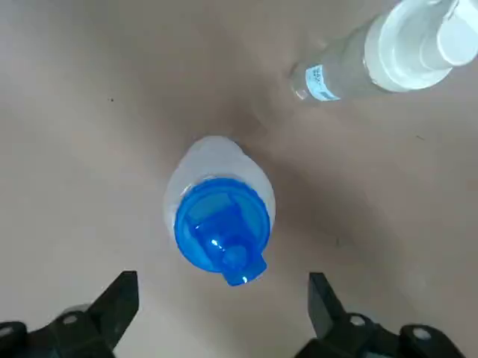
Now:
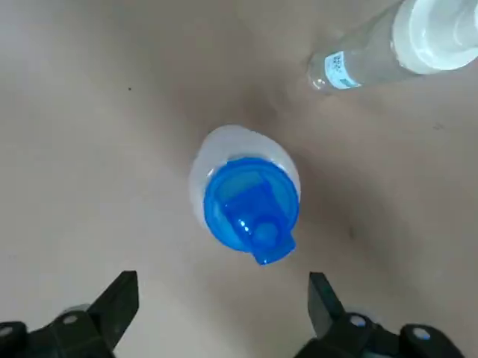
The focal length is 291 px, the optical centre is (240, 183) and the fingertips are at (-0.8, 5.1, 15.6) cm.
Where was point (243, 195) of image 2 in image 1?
[211, 217]
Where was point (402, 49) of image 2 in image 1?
[374, 67]
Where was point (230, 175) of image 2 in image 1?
[200, 197]
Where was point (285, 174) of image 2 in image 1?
[257, 196]
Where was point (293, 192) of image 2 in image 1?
[264, 214]
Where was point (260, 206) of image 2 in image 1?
[231, 228]
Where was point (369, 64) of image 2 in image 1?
[345, 79]
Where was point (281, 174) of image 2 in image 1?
[252, 196]
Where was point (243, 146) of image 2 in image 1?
[217, 165]
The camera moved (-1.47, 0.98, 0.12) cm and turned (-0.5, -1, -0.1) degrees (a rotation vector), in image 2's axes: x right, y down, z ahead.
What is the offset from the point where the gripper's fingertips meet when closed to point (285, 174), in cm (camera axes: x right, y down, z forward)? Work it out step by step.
Same point in image 1: (257, 196)
Lens distortion: small
Without the rotation = (257, 196) rotated by (0.5, 1, 0.1) degrees = (262, 194)
Shift in x = 262 - 285 = -23 px
Pixels from centre = 262 - 240 = 22 px
Depth = (focal length * move right - pixels from centre * move ahead) / shift = (291 * (-1.47) - 22 * 0.12) / (-23) = (-427.77 - 2.64) / (-23) = -430.41 / (-23) = 18.7 cm
Right of the camera = (x - centre x) * depth / focal length = (285 - 240) * 18.7 / 291 = 2.9 cm
Down from the camera = (y - centre y) * depth / focal length = (174 - 183) * 18.7 / 291 = -0.6 cm
From the fingertips = (right, down, depth) - fingertips = (2.9, -0.6, 18.7) - (-0.8, 5.1, 15.6) = (3.7, -5.7, 3.1) cm
Would closing now pinch that exact spot? no
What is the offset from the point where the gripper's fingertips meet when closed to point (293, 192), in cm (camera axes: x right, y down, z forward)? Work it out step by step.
Same point in image 1: (264, 214)
Lens distortion: small
Without the rotation = (264, 214) rotated by (0.5, 1, 0.1) degrees = (269, 212)
Shift in x = 269 - 293 = -24 px
Pixels from centre = 269 - 240 = 29 px
Depth = (focal length * move right - pixels from centre * move ahead) / shift = (291 * (-1.47) - 29 * 0.12) / (-24) = (-427.77 - 3.48) / (-24) = -431.25 / (-24) = 18.0 cm
Right of the camera = (x - centre x) * depth / focal length = (293 - 240) * 18.0 / 291 = 3.3 cm
Down from the camera = (y - centre y) * depth / focal length = (192 - 183) * 18.0 / 291 = 0.6 cm
From the fingertips = (right, down, depth) - fingertips = (3.3, 0.6, 18.0) - (-0.8, 5.1, 15.6) = (4.1, -4.5, 2.4) cm
Would closing now pinch that exact spot? no
